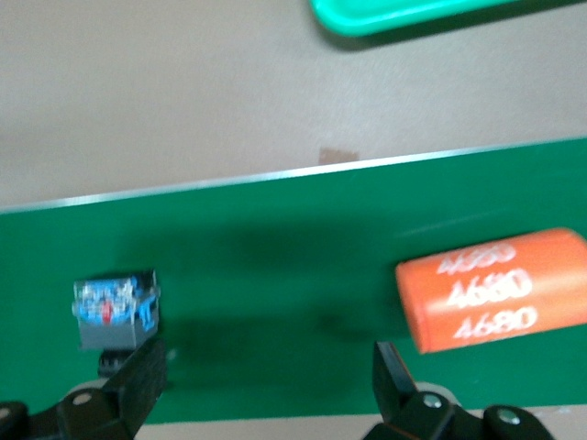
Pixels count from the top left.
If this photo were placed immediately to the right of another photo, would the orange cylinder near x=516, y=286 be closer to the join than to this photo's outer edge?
no
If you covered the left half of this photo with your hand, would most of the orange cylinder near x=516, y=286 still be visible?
yes
